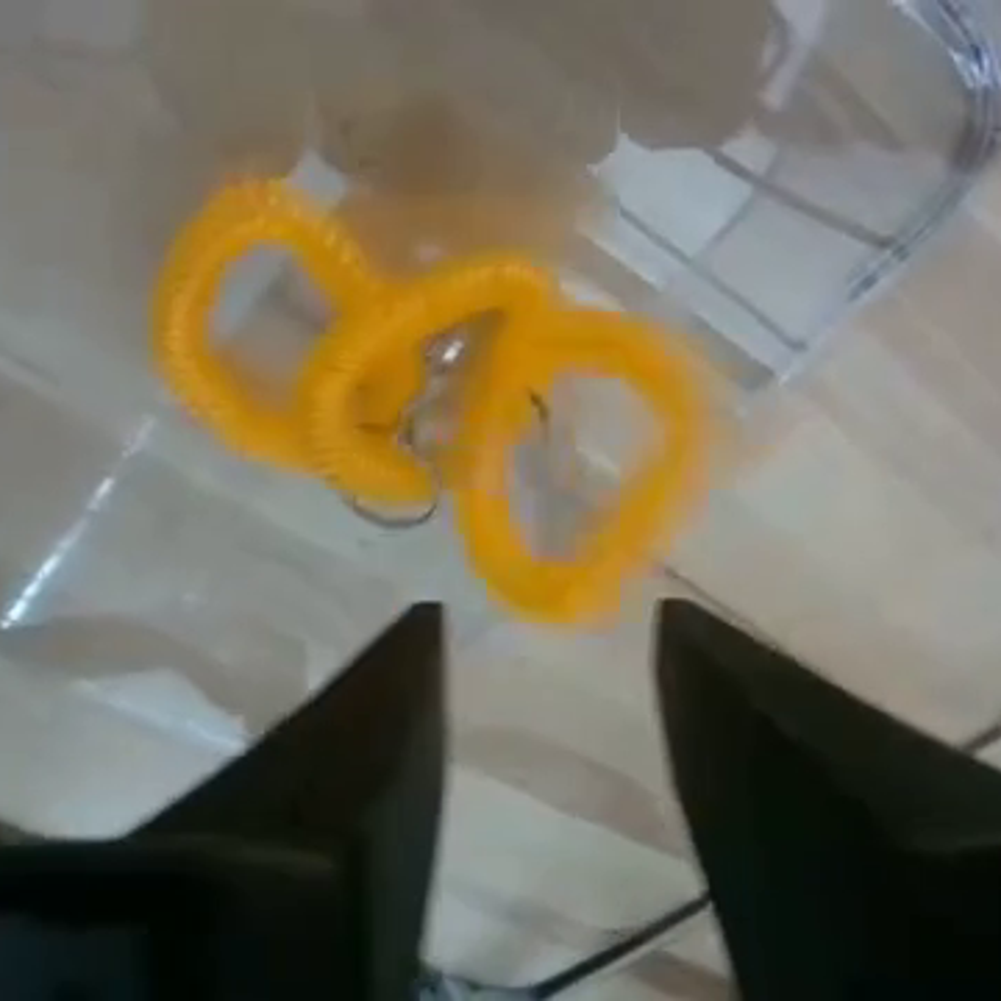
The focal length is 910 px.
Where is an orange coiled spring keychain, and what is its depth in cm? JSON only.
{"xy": [354, 365], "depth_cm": 13.7}
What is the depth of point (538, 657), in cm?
22.8
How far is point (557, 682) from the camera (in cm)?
23.4
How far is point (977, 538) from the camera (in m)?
0.211
